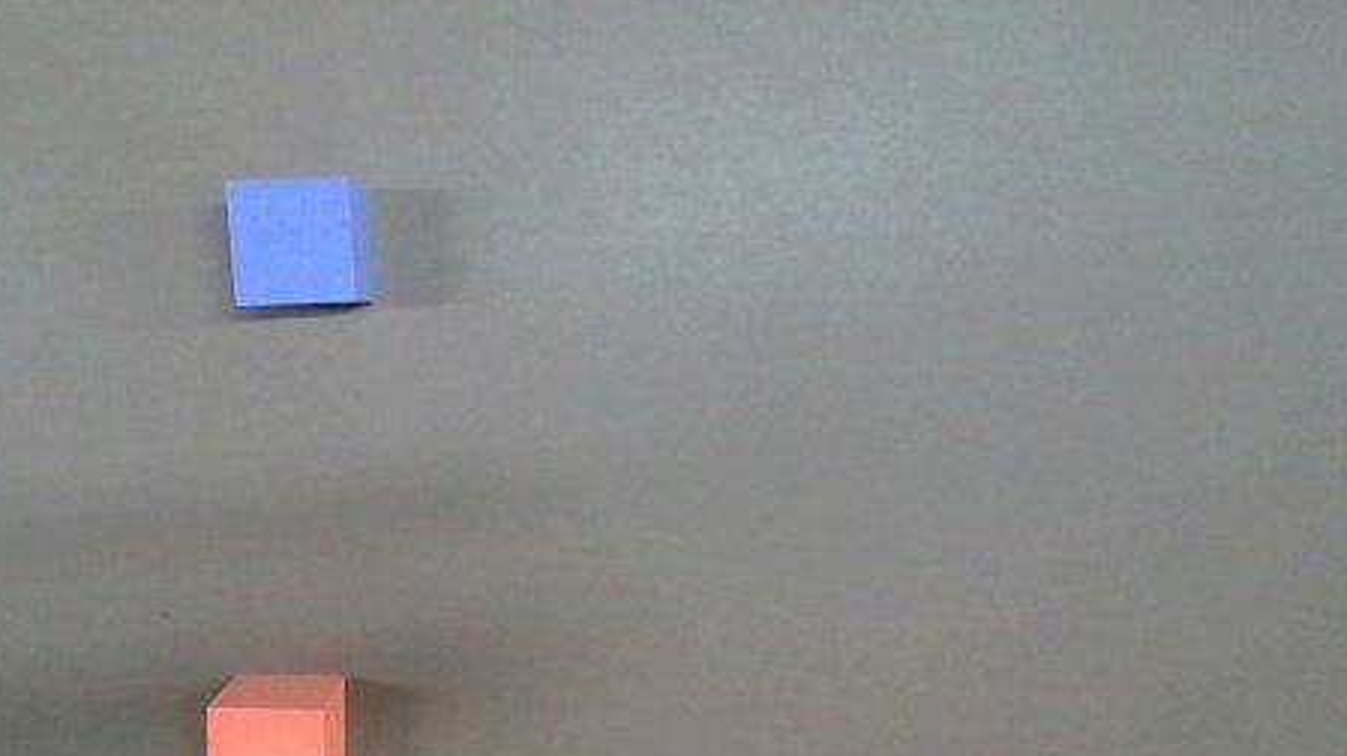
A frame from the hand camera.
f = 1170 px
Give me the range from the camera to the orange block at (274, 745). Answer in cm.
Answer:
60.3 cm
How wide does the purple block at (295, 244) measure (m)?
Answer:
0.067 m
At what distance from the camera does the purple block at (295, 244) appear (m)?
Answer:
0.558 m
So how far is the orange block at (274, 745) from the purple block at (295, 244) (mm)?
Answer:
255 mm
